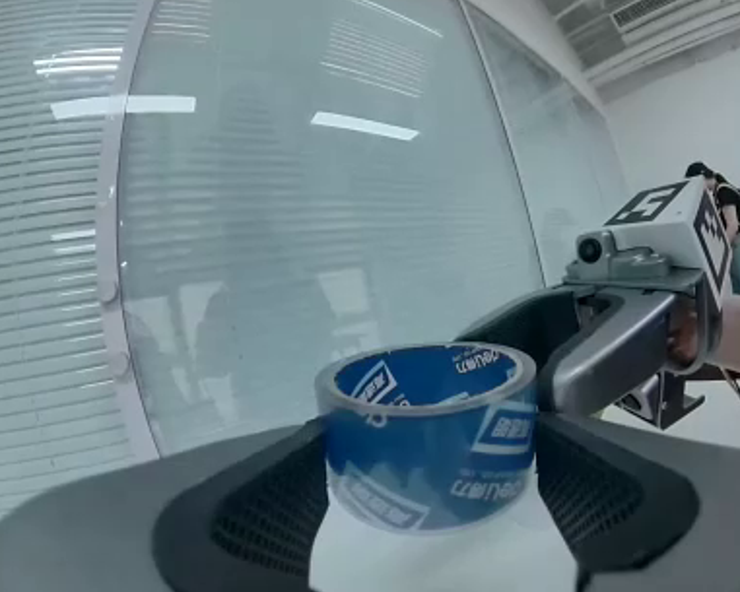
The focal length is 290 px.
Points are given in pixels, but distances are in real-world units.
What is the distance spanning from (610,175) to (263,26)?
2196 mm

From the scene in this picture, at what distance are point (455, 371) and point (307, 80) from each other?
646 mm

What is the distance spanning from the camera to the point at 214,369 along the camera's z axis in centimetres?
42.6

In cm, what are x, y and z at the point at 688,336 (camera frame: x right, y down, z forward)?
(16.9, 2.8, 10.3)

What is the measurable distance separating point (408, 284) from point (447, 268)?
0.391ft

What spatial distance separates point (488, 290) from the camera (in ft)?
2.36

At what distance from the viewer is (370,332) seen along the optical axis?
1.815 ft

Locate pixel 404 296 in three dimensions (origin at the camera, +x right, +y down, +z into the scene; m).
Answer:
(0.070, 0.001, 0.595)

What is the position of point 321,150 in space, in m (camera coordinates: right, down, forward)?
(-0.100, -0.277, 0.528)

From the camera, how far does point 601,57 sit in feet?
5.19

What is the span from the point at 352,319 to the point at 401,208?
0.26m

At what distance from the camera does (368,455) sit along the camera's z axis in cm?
7.8

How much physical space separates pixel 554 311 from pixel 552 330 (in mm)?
14

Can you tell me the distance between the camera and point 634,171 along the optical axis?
172.4 centimetres

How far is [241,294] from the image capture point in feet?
1.49

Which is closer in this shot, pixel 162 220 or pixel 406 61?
pixel 162 220

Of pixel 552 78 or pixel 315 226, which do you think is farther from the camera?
pixel 552 78

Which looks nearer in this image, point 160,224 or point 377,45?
point 160,224

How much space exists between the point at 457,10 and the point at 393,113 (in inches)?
30.60

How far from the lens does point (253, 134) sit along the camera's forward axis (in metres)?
0.47

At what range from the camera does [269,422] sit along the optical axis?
0.46m

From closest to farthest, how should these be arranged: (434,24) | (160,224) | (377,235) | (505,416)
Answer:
(505,416), (160,224), (377,235), (434,24)

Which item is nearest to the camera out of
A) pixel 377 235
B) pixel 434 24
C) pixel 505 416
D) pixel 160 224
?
pixel 505 416
